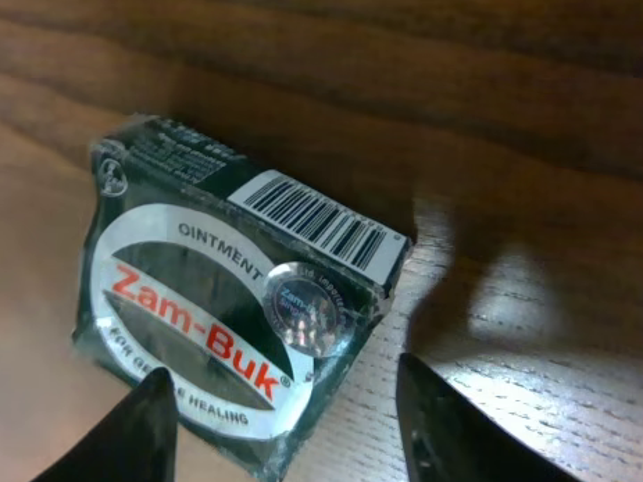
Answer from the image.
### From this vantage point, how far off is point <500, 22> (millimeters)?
74 mm

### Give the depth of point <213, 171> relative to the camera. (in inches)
3.5 in

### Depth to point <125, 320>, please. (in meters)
0.100 m

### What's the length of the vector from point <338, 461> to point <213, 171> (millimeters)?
90 mm

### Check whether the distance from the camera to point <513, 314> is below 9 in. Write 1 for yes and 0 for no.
1

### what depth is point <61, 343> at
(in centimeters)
16.4 cm

